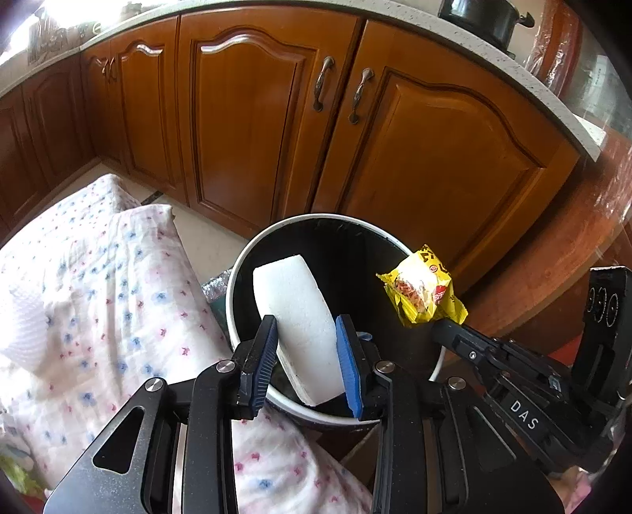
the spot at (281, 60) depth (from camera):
34 centimeters.
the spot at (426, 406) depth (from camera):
6 centimeters.
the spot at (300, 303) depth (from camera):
13 centimeters.
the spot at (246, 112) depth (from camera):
45 centimeters.
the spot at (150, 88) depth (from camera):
49 centimeters.
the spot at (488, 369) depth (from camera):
9 centimeters.
